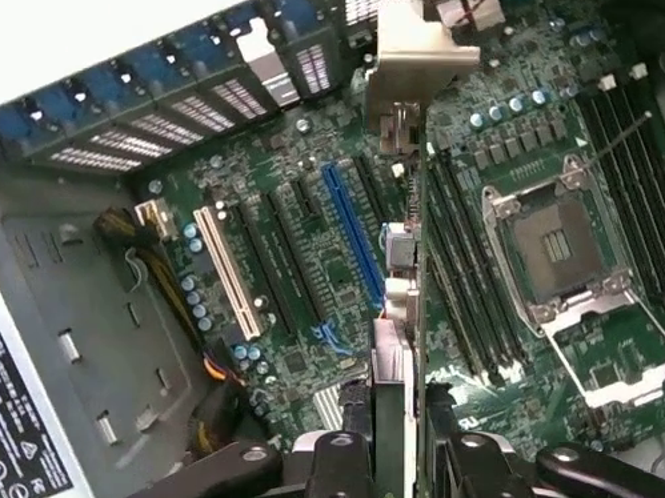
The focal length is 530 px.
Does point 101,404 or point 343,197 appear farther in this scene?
point 343,197

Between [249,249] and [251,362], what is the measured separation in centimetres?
7.2

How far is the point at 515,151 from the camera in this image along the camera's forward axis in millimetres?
315

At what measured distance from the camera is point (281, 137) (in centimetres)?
32.9

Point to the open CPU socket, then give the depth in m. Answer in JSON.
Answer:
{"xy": [553, 239], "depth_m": 0.324}

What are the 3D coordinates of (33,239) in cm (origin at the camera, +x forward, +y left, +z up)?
(22.8, 12.6, 0.4)

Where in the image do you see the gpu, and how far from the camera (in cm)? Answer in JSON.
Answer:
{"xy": [396, 345], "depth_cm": 14.8}

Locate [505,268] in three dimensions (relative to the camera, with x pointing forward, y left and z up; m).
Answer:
(0.327, -0.110, -0.012)

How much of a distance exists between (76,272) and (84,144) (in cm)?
5.9

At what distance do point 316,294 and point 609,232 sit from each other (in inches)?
7.48

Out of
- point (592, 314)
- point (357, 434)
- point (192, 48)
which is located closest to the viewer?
point (357, 434)

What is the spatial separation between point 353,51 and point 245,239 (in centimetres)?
13.0

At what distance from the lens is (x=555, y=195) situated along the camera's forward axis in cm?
32.1

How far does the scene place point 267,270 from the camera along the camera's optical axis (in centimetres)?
32.6

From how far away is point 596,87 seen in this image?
0.988ft

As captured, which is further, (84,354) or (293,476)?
(84,354)

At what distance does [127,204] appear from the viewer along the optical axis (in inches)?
12.95

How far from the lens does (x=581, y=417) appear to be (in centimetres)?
33.0

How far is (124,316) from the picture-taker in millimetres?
276

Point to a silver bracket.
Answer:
(409, 52)

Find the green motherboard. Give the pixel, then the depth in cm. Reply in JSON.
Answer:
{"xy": [300, 318], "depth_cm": 33.6}
